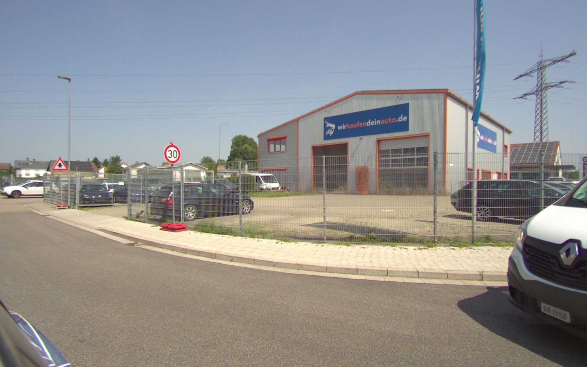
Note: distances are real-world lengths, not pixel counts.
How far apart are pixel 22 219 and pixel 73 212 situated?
9.77 ft

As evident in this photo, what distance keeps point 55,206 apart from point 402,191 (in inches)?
893

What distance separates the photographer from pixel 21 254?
274 inches

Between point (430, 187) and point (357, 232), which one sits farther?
point (357, 232)

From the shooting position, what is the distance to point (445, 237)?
7986mm

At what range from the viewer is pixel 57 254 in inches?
277

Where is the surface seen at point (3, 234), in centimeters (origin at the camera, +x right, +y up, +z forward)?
(-935, -158, 985)

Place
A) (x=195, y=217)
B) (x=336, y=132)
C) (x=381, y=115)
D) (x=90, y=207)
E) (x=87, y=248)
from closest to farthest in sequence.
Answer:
1. (x=87, y=248)
2. (x=195, y=217)
3. (x=90, y=207)
4. (x=381, y=115)
5. (x=336, y=132)

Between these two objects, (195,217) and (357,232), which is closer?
(357,232)

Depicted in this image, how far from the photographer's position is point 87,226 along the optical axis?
11680mm

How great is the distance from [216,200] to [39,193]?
27802 mm

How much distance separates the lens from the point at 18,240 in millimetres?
8665

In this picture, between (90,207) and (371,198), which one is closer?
(371,198)

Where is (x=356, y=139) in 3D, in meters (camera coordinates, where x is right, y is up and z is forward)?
(5.32, 3.60, 26.64)

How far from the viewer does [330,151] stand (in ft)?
116

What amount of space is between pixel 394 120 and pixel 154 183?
62.0 ft

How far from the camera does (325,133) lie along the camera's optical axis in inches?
1139

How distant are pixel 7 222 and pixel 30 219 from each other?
906mm

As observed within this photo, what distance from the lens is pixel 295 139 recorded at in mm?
31649

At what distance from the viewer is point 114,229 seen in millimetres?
10327

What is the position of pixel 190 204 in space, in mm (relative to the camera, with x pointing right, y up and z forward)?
(-3245, -648, 9775)

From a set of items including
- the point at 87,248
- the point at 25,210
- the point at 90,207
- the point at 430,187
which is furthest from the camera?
the point at 90,207

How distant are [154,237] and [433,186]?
7.45m
